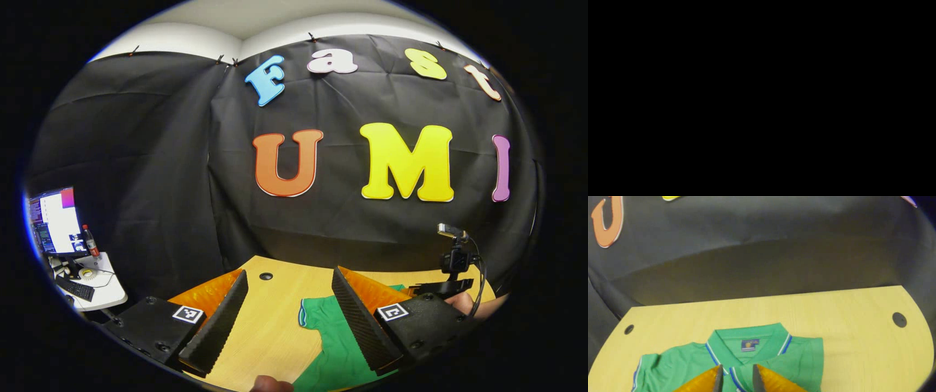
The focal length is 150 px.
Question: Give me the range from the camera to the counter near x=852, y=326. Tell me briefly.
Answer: Approximately 0.265 meters.

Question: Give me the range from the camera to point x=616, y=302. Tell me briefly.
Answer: Approximately 0.418 meters.

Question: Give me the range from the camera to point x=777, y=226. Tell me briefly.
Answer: Approximately 0.238 meters.

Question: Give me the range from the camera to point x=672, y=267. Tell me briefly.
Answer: Approximately 0.308 meters.

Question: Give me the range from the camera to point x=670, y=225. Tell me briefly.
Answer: Approximately 0.230 meters.

